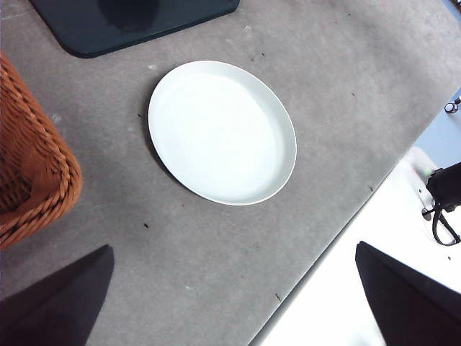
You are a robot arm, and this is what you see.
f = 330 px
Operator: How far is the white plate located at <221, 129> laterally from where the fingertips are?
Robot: left: 1.9 cm
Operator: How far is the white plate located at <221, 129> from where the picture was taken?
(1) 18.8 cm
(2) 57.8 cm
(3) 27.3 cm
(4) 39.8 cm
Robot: (4)
